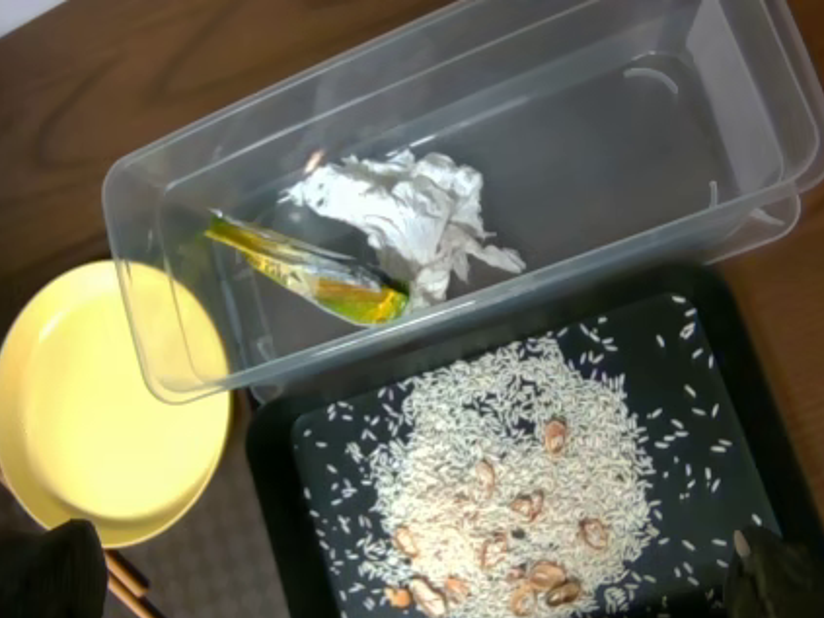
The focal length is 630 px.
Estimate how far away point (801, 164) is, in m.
0.30
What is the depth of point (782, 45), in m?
0.30
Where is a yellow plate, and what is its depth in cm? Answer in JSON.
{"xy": [108, 451], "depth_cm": 42.7}
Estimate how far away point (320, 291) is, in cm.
36.1
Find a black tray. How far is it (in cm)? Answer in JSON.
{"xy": [636, 309], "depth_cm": 34.8}
